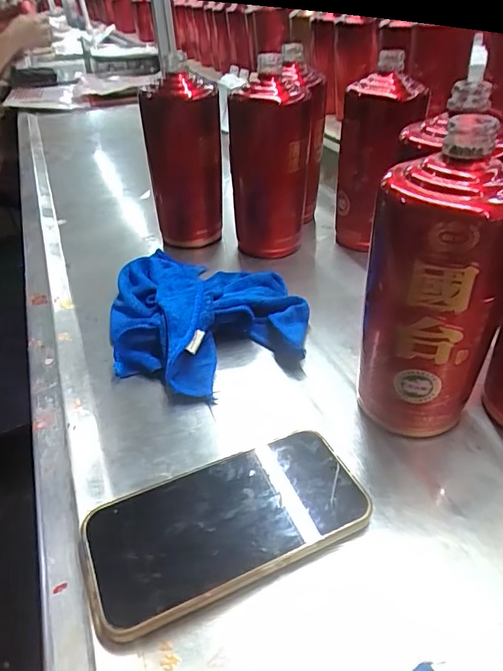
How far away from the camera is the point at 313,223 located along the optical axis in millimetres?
619

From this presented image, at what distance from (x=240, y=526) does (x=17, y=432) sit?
103.0 cm

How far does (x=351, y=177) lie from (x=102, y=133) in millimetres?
730

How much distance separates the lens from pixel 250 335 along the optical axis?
430 mm

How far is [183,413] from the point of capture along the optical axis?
0.367 meters

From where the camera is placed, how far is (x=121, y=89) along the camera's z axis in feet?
3.776

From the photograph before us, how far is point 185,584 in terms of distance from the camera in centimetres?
25.2

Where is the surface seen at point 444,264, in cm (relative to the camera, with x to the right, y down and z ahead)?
(9.9, -3.6, 24.9)

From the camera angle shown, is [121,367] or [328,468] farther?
[121,367]

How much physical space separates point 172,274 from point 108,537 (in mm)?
261

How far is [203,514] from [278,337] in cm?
16.6

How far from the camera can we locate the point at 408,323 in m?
0.280

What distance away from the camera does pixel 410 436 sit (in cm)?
33.8

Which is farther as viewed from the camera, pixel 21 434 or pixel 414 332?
pixel 21 434

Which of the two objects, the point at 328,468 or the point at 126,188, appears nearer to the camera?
the point at 328,468

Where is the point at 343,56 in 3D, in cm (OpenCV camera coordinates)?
(15.1, -45.9, 80.1)

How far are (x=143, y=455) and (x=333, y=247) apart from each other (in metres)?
0.351

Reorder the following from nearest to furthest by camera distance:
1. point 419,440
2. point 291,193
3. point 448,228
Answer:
point 448,228 < point 419,440 < point 291,193

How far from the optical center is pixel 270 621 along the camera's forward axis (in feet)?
0.896

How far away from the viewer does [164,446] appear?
344mm

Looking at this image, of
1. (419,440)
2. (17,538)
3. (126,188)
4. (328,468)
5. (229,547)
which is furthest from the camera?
(126,188)

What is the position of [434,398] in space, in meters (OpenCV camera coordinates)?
(0.116, 0.040, 0.308)

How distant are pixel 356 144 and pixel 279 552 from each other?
0.389 metres
